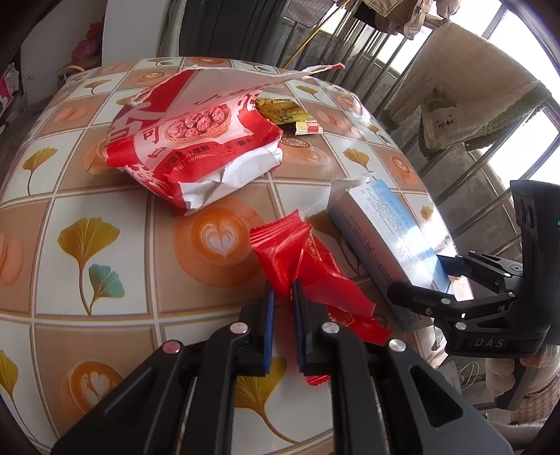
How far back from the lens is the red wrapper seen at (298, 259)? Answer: Approx. 11.0 cm.
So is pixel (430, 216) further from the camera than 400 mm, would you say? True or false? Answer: False.
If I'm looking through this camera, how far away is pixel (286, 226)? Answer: Approx. 11.9 cm.
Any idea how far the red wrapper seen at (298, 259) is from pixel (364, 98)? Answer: Approx. 131.8 cm.
